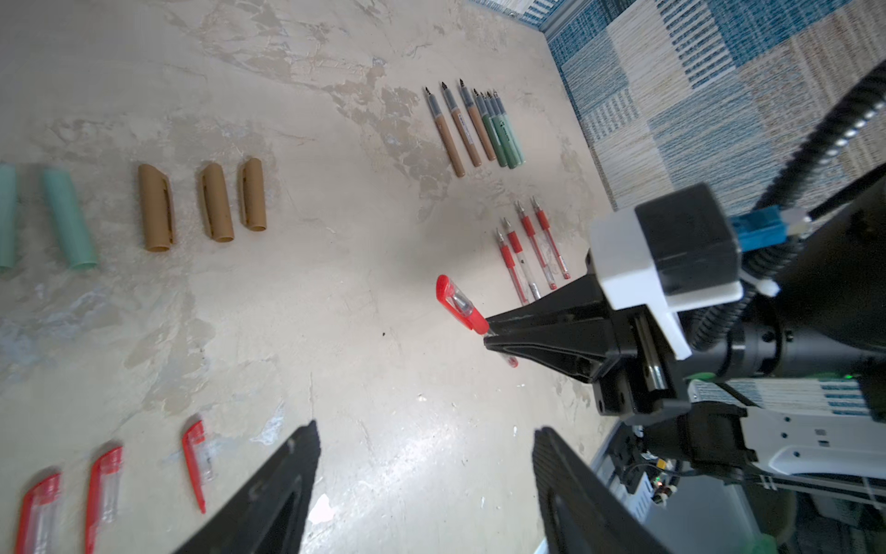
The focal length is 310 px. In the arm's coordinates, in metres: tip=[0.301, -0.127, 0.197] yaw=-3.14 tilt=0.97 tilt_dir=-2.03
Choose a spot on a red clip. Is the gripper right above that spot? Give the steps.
Red clip: pixel (450, 297)
Where the gripper would land: (291, 416)
Offset right in the image ≈ 0.049 m
Offset up in the image ≈ 0.063 m
Image right, in the arm's axes = (cos(yaw), sin(yaw)) = (cos(-3.14), sin(-3.14)) = (-1.000, -0.002)
Image up, in the arm's axes = (-sin(yaw), cos(yaw)) = (0.002, -1.000)
Move = offset right × image right + offset up × image up = 0.049 × (-1.000, -0.002) + 0.063 × (0.002, -1.000) = (-0.049, -0.063) m
New position = tip + move = (0.301, -0.127) + (-0.049, -0.063) = (0.252, -0.190) m
Length of the move = √((-0.049)² + (-0.063)²) = 0.080 m
Lined up (within 0.02 m)? 0.080 ≥ 0.02, so no
